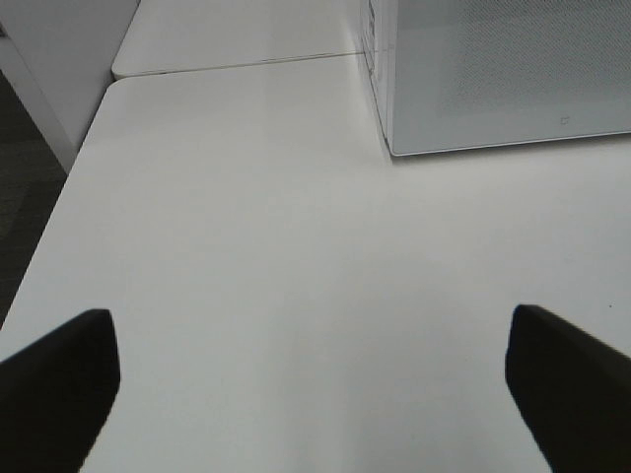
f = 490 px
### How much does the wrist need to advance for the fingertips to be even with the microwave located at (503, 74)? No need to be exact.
The microwave located at (503, 74): 14 inches.

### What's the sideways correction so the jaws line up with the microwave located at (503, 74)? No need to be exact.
Around 7 inches right.

